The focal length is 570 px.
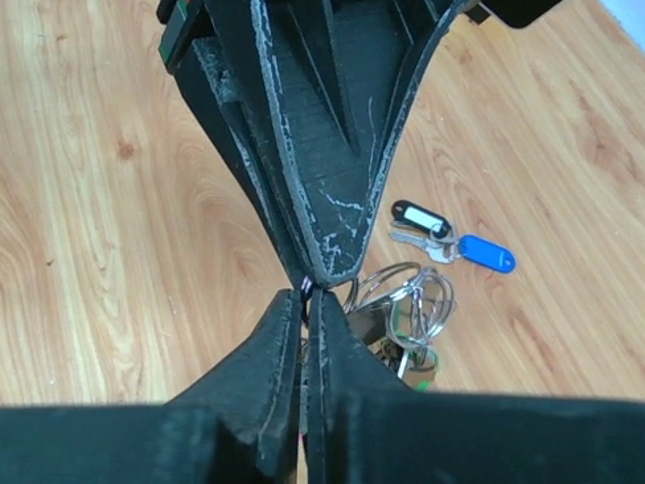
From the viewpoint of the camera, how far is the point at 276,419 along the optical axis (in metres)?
0.070

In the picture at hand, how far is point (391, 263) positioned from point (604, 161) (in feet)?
0.866

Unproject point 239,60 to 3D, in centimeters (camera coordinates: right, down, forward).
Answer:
(-2.1, -4.5, 13.9)

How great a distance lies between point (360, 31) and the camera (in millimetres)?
160

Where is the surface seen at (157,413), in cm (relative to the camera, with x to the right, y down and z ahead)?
(-1.0, 1.0, 3.4)

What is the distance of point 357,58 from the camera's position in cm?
15.7

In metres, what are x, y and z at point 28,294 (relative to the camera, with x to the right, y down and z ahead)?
(-0.186, 0.033, 0.352)

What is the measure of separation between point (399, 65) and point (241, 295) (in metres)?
0.251

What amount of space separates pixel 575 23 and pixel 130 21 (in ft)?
1.620

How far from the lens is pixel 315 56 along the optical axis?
14.8cm

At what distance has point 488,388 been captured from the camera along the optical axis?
402 millimetres

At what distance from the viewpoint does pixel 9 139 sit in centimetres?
40.4

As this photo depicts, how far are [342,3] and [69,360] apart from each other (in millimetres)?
277

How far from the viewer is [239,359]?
97 millimetres

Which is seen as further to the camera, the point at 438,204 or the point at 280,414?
the point at 438,204

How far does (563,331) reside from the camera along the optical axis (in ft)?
1.429

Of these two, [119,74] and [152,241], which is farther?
[119,74]

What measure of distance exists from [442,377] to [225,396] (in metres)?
0.334

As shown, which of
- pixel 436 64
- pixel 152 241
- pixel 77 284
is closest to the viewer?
pixel 77 284

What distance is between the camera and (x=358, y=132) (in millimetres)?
152

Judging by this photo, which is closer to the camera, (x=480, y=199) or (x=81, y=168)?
(x=81, y=168)

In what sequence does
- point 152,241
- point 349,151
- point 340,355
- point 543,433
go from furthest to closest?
1. point 152,241
2. point 349,151
3. point 340,355
4. point 543,433

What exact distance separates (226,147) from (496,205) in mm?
372
